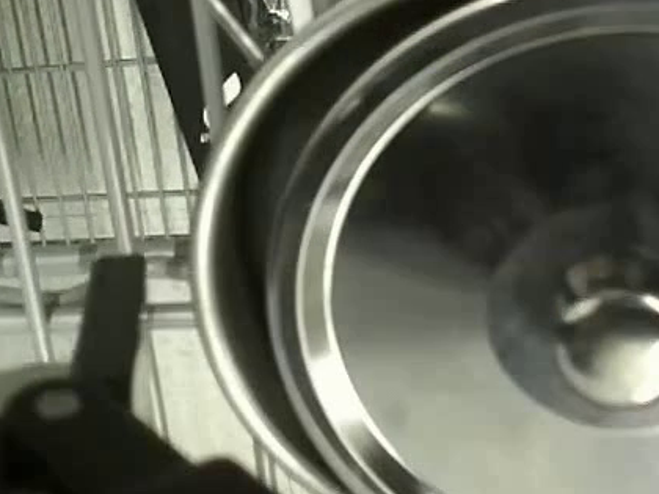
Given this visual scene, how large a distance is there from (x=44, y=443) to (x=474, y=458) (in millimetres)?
90

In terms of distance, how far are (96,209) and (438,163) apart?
0.742m

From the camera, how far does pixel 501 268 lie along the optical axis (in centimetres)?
17.5

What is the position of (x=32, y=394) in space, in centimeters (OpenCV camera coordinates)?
(-3.0, 1.5, 11.5)

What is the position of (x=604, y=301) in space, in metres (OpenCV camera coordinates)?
(0.038, 0.008, 0.166)

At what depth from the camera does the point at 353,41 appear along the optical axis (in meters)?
0.175

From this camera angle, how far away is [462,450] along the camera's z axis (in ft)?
0.601

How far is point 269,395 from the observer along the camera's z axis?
0.191 m

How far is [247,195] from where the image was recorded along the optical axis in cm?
18.2

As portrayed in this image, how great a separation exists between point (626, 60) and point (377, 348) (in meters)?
0.056

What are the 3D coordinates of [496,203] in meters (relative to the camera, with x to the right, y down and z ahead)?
(0.024, -0.007, 0.173)

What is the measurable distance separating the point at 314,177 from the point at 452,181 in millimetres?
20

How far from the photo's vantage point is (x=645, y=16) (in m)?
0.165

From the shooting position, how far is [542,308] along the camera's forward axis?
0.175 metres

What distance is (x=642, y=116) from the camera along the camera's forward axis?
17.0 cm

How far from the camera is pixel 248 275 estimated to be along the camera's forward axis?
18.8 centimetres
